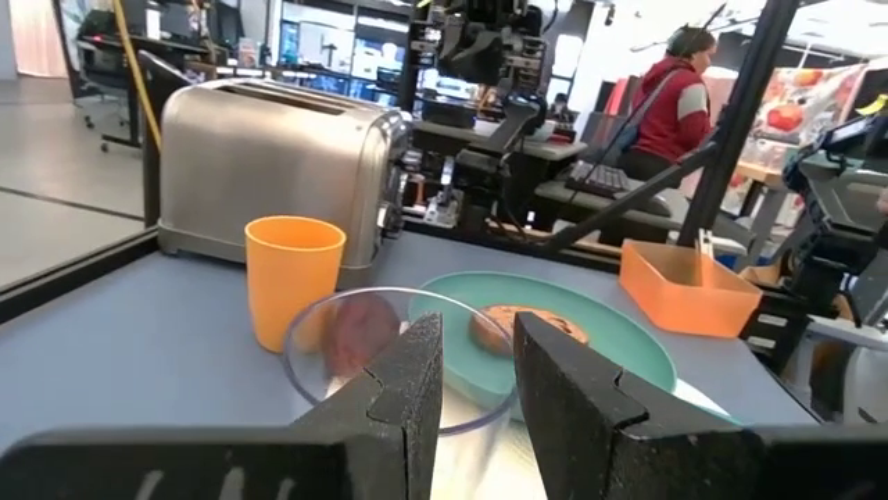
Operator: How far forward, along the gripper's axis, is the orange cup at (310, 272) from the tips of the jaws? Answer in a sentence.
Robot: Measured along the approach axis, the fingertips are short of the orange cup at (310, 272) by 0.233 meters.
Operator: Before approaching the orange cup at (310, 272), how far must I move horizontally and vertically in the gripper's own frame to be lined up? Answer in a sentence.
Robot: In the gripper frame, pointing the fingers straight at the orange cup at (310, 272) calls for a shift of 0.120 meters left and 0.080 meters down.
